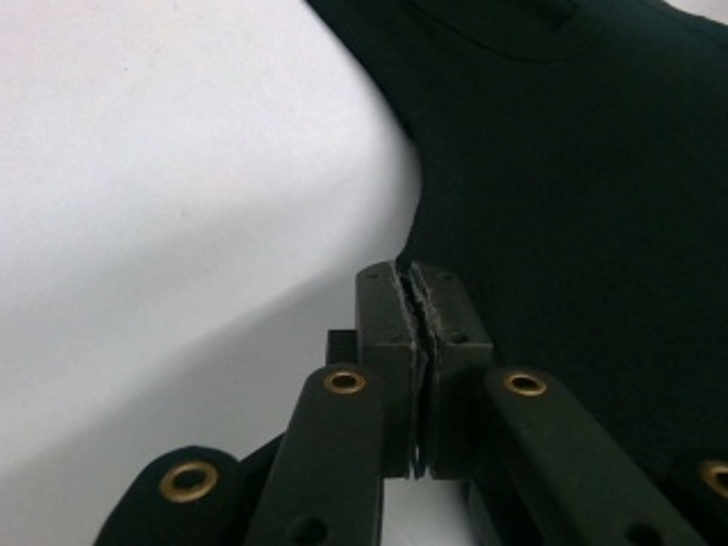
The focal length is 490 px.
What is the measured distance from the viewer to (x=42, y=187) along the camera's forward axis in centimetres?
13.4

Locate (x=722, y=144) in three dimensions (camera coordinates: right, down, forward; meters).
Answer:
(0.164, -0.059, 0.226)

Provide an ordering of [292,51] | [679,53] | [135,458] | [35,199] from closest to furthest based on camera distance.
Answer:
[135,458] < [35,199] < [292,51] < [679,53]

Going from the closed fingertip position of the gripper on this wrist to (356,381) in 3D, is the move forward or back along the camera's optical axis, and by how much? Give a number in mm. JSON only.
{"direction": "back", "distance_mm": 39}

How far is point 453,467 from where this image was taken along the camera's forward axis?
8.0cm

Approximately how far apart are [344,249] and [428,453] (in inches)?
3.11

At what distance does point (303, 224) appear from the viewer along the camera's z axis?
15.0 cm

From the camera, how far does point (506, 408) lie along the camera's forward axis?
0.219 feet

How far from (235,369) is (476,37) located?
181 millimetres

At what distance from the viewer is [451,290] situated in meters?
0.096

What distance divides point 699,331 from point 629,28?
0.175 metres

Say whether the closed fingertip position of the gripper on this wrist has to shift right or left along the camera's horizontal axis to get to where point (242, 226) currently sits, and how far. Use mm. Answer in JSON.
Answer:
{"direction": "left", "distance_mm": 45}

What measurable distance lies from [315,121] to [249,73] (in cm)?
3.1

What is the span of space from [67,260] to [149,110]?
0.059m

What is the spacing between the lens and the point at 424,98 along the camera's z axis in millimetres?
191

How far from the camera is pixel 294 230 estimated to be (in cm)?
14.8

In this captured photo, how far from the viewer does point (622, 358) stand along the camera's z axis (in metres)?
0.148

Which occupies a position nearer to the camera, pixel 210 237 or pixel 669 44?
pixel 210 237

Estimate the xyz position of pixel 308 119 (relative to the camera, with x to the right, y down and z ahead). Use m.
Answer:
(-0.020, -0.054, 0.173)

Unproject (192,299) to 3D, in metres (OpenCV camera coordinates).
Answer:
(-0.045, 0.007, 0.129)

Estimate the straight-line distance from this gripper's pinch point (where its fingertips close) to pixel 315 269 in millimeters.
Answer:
39

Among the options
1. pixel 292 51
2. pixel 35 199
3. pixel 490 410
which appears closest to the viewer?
pixel 490 410

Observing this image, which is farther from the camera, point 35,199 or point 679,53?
point 679,53

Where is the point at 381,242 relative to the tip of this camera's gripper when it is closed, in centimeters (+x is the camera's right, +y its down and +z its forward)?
(-0.4, -1.6, 4.1)

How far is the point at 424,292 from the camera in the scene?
0.319 feet

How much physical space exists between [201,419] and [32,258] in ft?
0.198

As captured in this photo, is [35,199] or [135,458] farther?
[35,199]
